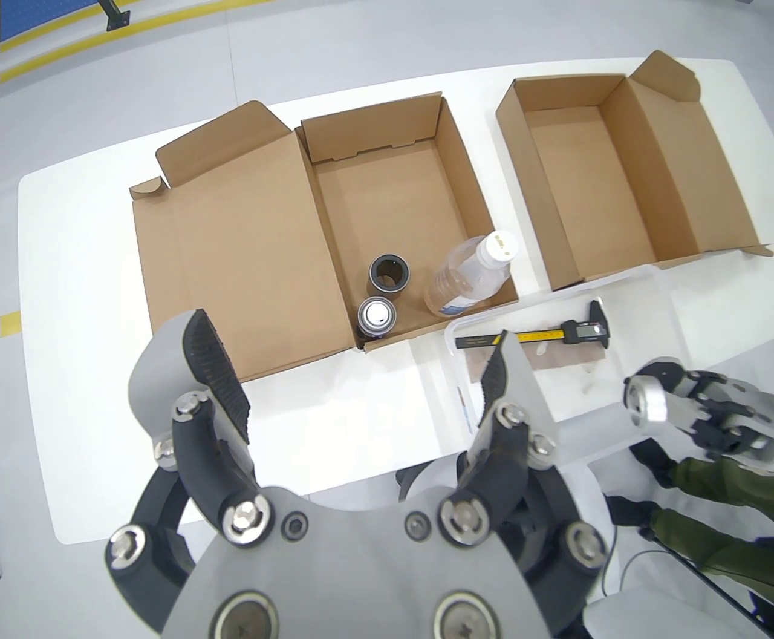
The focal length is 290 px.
**For a two-finger grasp, how wide is the spray can at <375, 314>? Give it in inches. Tell me briefly.**
Close to 1.9 in.

**Can you measure the digital caliper at <545, 333> to the spray can at <375, 314>? Give it in inches. Tell me briefly.**
Close to 10.7 in.

**From the camera's point of view, is the black sleeve at <390, 275> or the spray can at <375, 314> farther away? Answer in a sentence.**
The farther one is the black sleeve.

